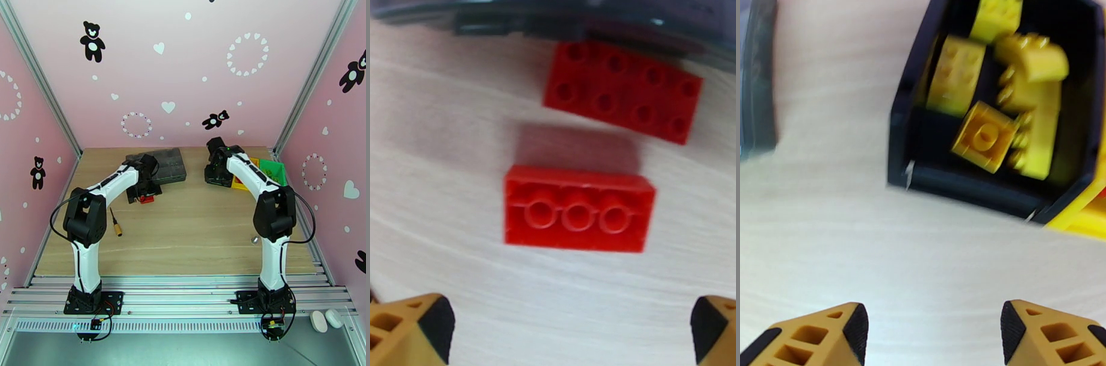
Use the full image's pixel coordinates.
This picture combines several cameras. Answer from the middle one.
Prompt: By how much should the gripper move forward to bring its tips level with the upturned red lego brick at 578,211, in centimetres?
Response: 4.5 centimetres.

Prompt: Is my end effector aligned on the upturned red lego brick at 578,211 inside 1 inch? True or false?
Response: True.

